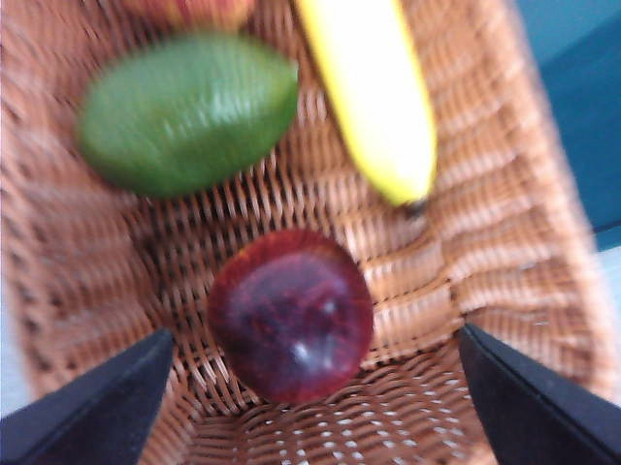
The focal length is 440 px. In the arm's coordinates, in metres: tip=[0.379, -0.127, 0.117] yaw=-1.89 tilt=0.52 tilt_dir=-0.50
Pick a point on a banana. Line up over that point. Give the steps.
Banana: at (374, 97)
Spot straight below the gripper: (315, 334)
Offset right in the picture ≈ 0.027 m
Offset up in the picture ≈ 0.093 m
Picture right, in the arm's axes = (cos(yaw), sin(yaw)) = (cos(-1.89), sin(-1.89)) = (-0.314, -0.949)
Picture up, in the arm's axes = (-sin(yaw), cos(yaw)) = (0.949, -0.314)
Move = offset right × picture right + offset up × picture up = 0.027 × (-0.314, -0.949) + 0.093 × (0.949, -0.314) = (0.080, -0.055) m
New position = tip + move = (0.379, -0.127) + (0.080, -0.055) = (0.459, -0.182) m
Length of the move = √(0.080² + (-0.055)²) = 0.097 m
Lined up before the move (within 0.02 m)? 0.097 ≥ 0.02, so no
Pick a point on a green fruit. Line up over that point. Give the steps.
Green fruit: at (186, 110)
Spot straight below the gripper: (315, 334)
Offset right in the picture ≈ -0.045 m
Offset up in the picture ≈ 0.078 m
Picture right, in the arm's axes = (cos(yaw), sin(yaw)) = (cos(-1.89), sin(-1.89)) = (-0.314, -0.949)
Picture up, in the arm's axes = (-sin(yaw), cos(yaw)) = (0.949, -0.314)
Move = offset right × picture right + offset up × picture up = -0.045 × (-0.314, -0.949) + 0.078 × (0.949, -0.314) = (0.088, 0.018) m
New position = tip + move = (0.379, -0.127) + (0.088, 0.018) = (0.467, -0.109) m
Length of the move = √(0.088² + 0.018²) = 0.090 m
Lined up before the move (within 0.02 m)? 0.090 ≥ 0.02, so no
